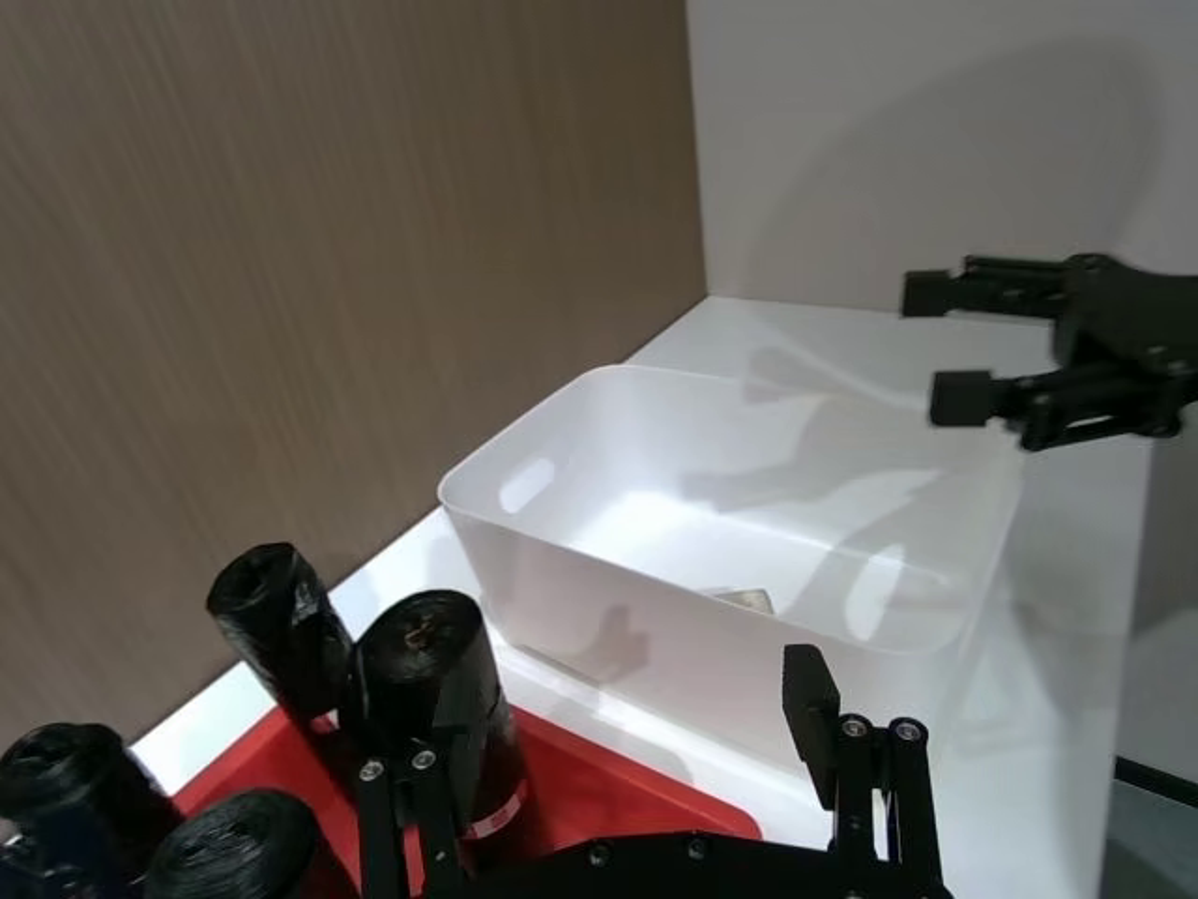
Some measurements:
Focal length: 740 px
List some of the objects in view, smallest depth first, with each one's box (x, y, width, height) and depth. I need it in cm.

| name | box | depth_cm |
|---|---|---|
| black plastic roll | [146, 790, 212, 109] | 20.1 |
| black plastic roll | [0, 723, 182, 176] | 23.9 |
| black plastic roll | [343, 590, 204, 279] | 25.4 |
| black plastic roll | [206, 543, 155, 253] | 30.0 |
| red tray | [176, 710, 584, 172] | 33.2 |
| small beige object | [713, 588, 62, 28] | 41.9 |
| white plastic bin | [440, 365, 580, 401] | 55.0 |

